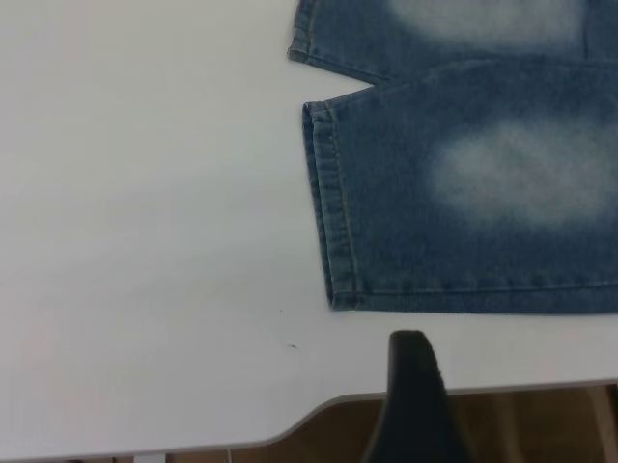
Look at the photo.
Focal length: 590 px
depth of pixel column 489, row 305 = 399 mm
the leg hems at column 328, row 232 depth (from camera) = 409 mm
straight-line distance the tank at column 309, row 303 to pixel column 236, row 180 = Tank not visible
